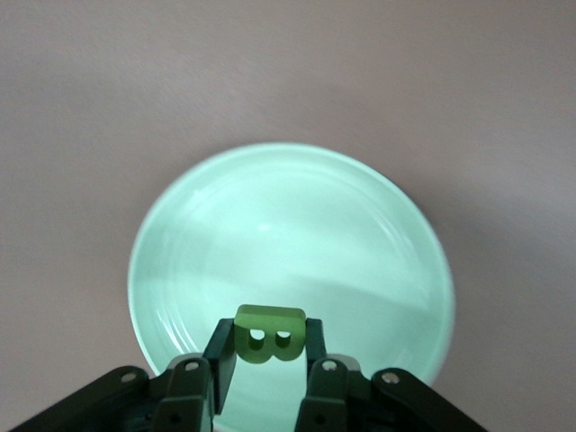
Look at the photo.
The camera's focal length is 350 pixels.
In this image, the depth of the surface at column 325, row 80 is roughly 212 mm.
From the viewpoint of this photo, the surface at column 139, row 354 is 260 mm away.
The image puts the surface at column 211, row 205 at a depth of 225 mm.
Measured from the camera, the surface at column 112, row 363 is 263 mm away.
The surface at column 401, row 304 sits 226 mm from the camera.
